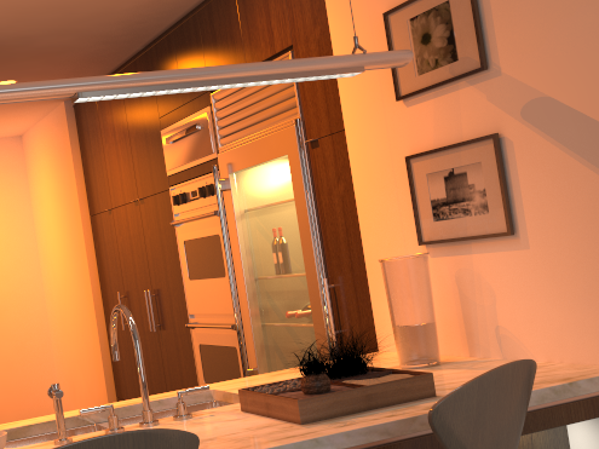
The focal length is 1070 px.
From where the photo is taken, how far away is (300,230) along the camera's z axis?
4.48 meters

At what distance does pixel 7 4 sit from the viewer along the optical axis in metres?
4.67

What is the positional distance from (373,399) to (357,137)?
1.43 metres

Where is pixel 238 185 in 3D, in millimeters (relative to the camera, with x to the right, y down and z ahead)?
(-286, -183, 5067)

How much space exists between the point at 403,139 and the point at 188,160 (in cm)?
212

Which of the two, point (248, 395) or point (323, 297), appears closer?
point (248, 395)

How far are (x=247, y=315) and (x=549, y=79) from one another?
8.06ft

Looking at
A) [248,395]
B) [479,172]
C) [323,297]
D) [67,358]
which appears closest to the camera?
[248,395]

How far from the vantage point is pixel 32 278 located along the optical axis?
8.92 metres

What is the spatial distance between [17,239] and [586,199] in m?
6.75

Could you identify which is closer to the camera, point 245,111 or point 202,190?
point 245,111

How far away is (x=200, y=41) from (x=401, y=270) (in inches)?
91.0

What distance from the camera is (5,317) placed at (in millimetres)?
8800

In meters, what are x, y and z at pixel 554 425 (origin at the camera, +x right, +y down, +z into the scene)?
(0.62, 0.49, 2.72)

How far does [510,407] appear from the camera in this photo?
7.54 ft

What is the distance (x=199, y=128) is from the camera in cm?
536

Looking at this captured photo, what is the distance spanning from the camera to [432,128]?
351 cm

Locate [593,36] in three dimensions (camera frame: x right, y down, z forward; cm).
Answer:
(74, -47, 282)

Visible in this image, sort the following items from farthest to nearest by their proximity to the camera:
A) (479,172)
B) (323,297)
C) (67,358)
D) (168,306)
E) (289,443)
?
(67,358) > (168,306) > (323,297) > (479,172) > (289,443)

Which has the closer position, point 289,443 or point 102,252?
point 289,443

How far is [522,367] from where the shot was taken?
2.32 meters

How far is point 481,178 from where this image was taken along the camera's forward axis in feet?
10.8

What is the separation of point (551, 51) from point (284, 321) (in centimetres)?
216
